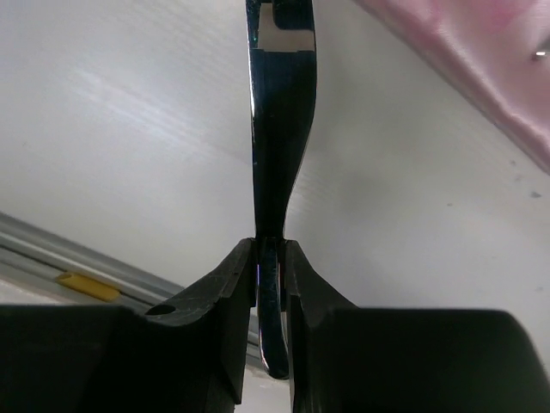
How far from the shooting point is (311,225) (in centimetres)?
19.8

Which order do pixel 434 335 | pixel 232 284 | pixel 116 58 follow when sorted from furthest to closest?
pixel 116 58 > pixel 232 284 > pixel 434 335

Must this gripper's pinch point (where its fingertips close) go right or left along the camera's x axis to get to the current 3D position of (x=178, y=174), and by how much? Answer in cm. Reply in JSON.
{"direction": "left", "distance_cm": 5.0}

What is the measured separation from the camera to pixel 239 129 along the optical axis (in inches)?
6.67

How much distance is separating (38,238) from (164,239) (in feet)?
0.257

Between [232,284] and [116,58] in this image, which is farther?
[116,58]

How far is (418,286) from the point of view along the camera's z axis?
0.726 feet

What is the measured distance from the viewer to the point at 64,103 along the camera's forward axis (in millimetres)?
163

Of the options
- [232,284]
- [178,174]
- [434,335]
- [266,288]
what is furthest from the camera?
[178,174]

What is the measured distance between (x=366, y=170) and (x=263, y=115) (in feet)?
0.292

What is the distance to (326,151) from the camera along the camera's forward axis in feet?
0.573

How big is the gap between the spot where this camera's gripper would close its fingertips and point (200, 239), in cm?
7.0

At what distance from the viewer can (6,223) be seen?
19.8 cm

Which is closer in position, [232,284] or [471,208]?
[232,284]

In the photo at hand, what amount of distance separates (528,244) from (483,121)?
9.1cm

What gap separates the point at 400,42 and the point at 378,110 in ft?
0.101

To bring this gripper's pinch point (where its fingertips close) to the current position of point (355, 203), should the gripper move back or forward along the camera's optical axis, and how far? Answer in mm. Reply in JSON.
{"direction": "forward", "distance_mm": 41}

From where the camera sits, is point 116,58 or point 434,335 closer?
point 434,335

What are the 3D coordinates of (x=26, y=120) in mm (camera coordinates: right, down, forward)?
(-128, -42, 167)

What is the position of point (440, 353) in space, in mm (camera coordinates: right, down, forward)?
(14, 14, 30)

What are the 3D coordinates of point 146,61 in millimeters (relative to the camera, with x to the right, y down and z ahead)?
(-62, -65, 153)

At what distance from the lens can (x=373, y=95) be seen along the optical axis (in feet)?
0.526

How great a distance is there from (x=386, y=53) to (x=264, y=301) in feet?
0.393

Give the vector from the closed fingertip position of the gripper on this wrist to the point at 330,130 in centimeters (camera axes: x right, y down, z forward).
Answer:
(3.0, -5.6, 2.0)

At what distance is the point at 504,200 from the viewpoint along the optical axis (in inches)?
7.42

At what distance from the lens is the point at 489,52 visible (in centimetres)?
13.1

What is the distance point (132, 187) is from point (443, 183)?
171mm
